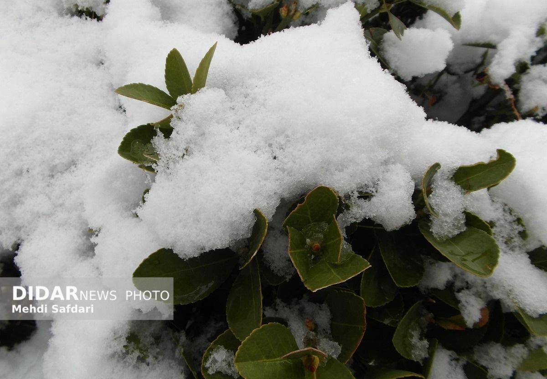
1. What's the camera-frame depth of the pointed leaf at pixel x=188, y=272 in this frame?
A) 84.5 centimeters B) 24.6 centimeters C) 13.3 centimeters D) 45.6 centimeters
B
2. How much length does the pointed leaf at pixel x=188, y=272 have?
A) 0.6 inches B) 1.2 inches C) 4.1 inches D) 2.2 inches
D
